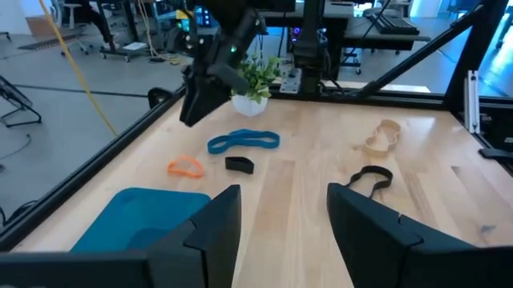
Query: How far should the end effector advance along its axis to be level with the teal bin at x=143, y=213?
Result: around 8 inches
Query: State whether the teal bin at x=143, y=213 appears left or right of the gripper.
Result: left
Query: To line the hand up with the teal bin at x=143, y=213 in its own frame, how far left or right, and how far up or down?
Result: 7 inches left and 6 inches down
